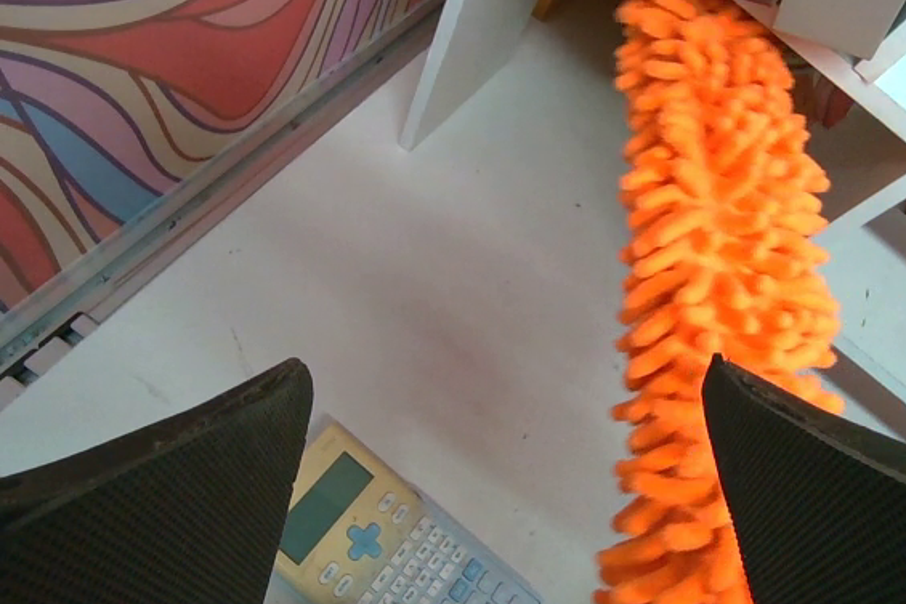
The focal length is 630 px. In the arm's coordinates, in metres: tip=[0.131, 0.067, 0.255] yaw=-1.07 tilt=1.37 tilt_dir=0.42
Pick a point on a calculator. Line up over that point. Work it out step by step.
Calculator: pixel (372, 553)
Going straight down, the gripper lands at: (351, 513)
Offset right in the picture ≈ 0.014 m
Offset up in the picture ≈ -0.020 m
Picture right, in the arm's axes = (cos(yaw), sin(yaw)) = (cos(-1.07), sin(-1.07)) = (0.480, -0.877)
Picture up, in the arm's axes = (-sin(yaw), cos(yaw)) = (0.877, 0.480)
Move = offset right · picture right + offset up · picture up = 0.014 · (0.480, -0.877) + (-0.020) · (0.877, 0.480) = (-0.011, -0.022) m
Target = tip + move = (0.131, 0.067) + (-0.011, -0.022) = (0.120, 0.045) m
Distance to move = √((-0.011)² + (-0.022)²) = 0.025 m
Already lined up (within 0.02 m)? 0.025 ≥ 0.02, so no
